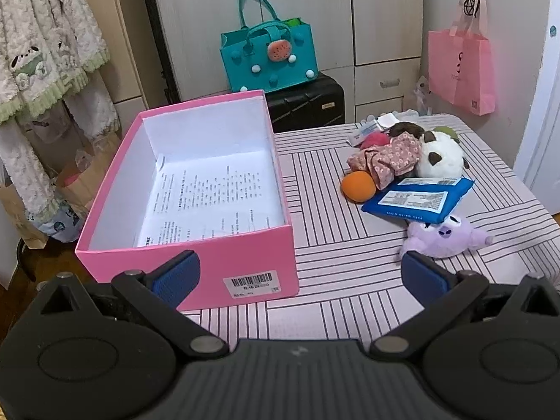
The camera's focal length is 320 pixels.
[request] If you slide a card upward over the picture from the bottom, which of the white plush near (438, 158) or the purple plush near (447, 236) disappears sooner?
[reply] the purple plush
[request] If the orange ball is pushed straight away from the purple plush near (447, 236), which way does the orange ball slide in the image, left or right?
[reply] left
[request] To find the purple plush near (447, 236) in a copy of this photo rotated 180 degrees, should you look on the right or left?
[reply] left
